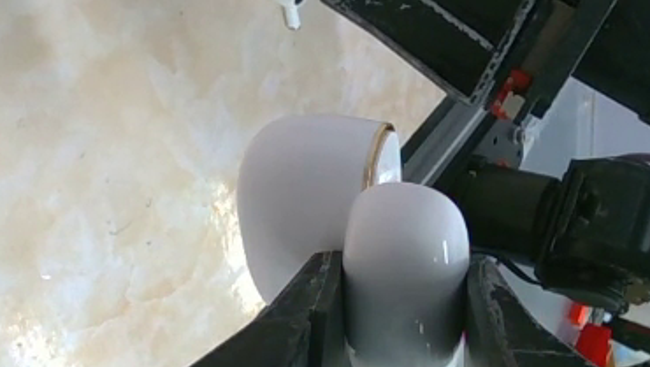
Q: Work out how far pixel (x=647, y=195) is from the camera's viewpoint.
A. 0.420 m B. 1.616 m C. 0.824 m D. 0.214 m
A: A. 0.420 m
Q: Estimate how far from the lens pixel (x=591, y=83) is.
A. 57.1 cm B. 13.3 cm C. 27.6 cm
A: C. 27.6 cm
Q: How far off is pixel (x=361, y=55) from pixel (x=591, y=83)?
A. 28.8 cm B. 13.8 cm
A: B. 13.8 cm
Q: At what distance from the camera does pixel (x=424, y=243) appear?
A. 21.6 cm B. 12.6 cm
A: B. 12.6 cm
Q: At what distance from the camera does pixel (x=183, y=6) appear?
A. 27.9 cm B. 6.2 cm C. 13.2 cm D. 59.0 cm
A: A. 27.9 cm
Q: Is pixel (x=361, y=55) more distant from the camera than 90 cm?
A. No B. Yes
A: A. No
